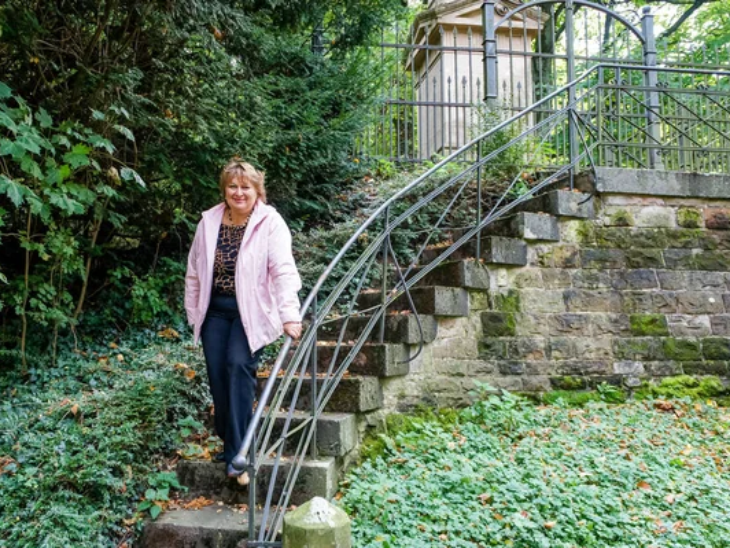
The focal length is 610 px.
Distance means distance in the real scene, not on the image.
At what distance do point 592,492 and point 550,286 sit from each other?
2.17 m

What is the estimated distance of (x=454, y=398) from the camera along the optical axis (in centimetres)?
481

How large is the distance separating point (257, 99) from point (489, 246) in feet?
8.00

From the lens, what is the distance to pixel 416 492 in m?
3.51

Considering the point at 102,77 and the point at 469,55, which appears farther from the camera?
the point at 469,55

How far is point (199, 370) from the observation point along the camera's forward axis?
4.43 m

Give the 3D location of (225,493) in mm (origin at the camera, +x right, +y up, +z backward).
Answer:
(-787, -1241, -3435)

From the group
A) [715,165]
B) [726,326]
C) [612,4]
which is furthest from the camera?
[612,4]

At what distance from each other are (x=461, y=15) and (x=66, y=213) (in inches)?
293

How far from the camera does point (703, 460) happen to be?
4.22 m

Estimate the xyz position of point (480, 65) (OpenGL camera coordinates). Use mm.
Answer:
(1741, 3129, -9063)

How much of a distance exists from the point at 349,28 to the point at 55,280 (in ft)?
13.6

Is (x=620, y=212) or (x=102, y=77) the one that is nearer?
(x=102, y=77)

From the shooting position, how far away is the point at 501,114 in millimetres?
7322

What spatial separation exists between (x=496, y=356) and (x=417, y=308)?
803 millimetres

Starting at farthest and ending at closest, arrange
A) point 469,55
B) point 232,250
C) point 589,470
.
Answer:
point 469,55, point 589,470, point 232,250

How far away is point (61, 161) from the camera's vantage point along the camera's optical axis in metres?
4.43

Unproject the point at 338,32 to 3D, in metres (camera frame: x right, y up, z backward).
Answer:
(-0.31, 2.79, -7.01)

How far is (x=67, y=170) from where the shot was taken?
3.89 meters

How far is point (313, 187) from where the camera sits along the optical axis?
22.9ft

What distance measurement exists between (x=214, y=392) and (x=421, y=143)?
6316 millimetres

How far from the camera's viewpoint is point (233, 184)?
3235 mm

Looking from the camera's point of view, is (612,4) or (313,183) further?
(612,4)
